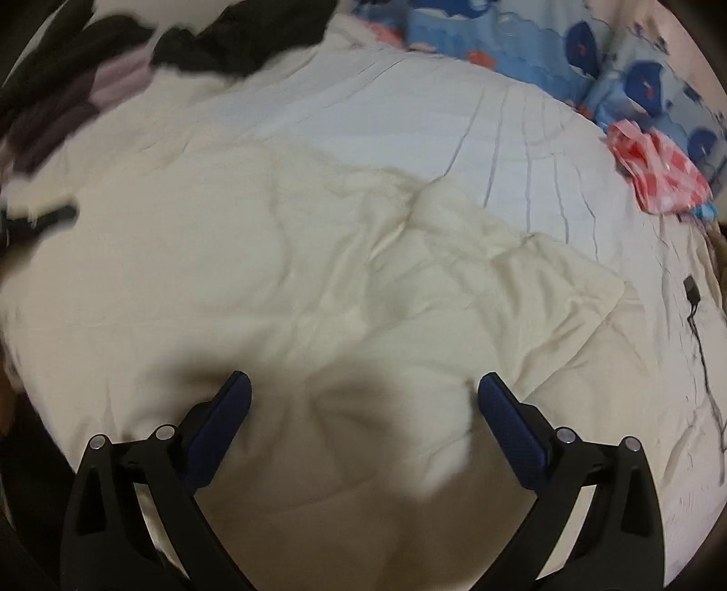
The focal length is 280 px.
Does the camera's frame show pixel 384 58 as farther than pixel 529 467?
Yes

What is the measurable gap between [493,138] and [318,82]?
0.400m

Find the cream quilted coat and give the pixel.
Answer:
[317,282]

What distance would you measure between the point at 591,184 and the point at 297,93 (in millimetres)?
590

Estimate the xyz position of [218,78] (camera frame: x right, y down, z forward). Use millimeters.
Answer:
(-317, -479, 415)

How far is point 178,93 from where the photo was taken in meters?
0.353

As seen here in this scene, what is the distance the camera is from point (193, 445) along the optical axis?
6.3 cm

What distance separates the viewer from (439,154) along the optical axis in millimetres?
329

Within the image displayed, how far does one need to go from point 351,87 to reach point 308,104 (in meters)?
0.133

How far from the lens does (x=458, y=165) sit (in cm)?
31.7

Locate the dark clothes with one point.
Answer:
(191, 41)

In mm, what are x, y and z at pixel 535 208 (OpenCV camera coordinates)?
(215, -108, 288)

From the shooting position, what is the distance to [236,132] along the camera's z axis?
344 millimetres

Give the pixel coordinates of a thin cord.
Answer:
[693,291]

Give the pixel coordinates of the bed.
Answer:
[409,105]

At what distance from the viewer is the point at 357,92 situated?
1.495 feet

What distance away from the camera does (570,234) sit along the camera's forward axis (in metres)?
0.270

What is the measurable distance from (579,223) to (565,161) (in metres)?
0.199

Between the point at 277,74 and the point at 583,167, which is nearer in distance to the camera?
the point at 583,167

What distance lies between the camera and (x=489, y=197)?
0.286 m

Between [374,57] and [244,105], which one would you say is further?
[374,57]
